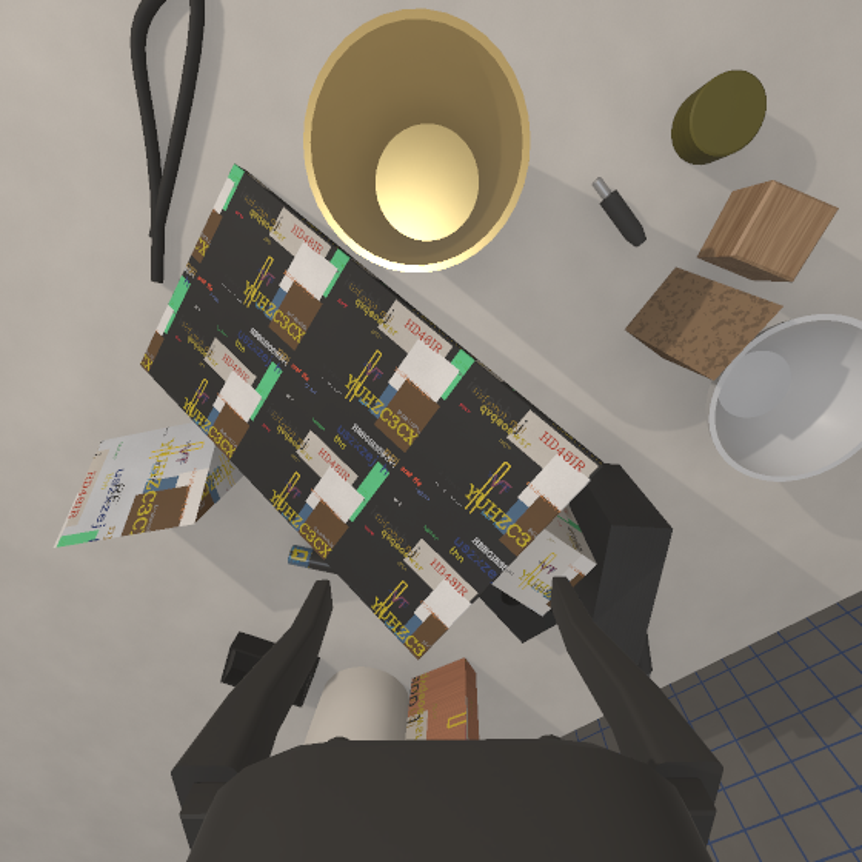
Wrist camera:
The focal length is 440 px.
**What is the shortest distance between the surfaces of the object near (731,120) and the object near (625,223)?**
~34 mm

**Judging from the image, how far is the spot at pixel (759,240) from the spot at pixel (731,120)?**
~58 mm

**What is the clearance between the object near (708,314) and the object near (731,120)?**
~51 mm

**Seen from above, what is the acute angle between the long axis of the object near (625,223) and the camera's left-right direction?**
~47 deg

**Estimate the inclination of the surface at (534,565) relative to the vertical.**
~90 deg

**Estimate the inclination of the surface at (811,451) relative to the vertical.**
~25 deg

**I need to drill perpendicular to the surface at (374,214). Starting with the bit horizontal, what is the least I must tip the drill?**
~11 deg

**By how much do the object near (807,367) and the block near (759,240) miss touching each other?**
~18 mm

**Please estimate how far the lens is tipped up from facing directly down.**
~20 deg

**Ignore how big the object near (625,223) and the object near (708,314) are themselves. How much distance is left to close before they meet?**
~26 mm

